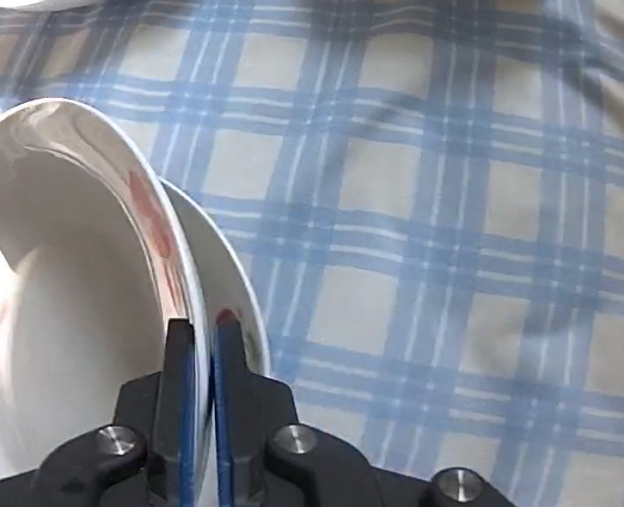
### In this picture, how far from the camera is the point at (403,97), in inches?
8.1in.

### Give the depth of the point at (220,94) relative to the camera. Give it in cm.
22.0cm.

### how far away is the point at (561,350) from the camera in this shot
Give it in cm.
17.6cm.

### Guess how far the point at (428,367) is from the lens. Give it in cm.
18.3cm.

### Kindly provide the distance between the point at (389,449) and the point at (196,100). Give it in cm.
16.3cm.

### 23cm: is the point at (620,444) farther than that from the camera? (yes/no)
No.

